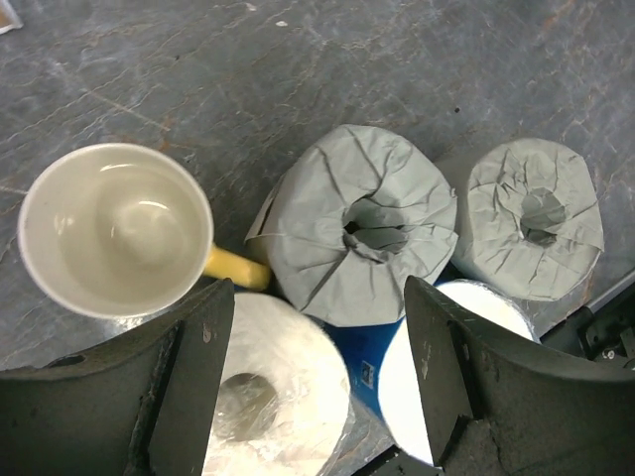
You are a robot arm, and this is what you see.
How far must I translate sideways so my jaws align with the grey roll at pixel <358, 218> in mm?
23 millimeters right
